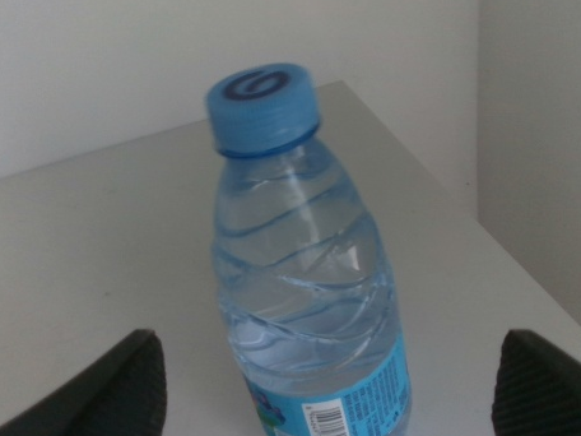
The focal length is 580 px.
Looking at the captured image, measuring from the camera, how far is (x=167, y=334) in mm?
331

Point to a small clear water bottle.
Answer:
(301, 279)

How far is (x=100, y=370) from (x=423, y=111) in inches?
22.42

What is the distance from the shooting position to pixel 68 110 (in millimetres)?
530

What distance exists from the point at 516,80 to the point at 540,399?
19.19 inches

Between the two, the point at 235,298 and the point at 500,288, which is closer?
the point at 235,298

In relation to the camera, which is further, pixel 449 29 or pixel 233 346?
pixel 449 29

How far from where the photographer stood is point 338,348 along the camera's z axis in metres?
0.18

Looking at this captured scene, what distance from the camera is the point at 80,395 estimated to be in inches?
3.47

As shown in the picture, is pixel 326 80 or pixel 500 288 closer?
pixel 500 288

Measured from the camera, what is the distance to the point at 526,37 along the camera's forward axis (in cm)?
49.2

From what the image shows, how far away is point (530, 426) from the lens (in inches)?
3.98

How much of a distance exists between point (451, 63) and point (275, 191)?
486 mm

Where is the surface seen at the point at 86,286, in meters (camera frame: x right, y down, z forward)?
(-0.135, 0.045, 0.384)

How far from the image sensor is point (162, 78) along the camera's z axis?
534mm

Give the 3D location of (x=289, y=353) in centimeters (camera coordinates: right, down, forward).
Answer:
(0.0, 4.4, 18.7)

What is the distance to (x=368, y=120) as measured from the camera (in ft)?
1.64

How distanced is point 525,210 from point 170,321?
40.1 centimetres
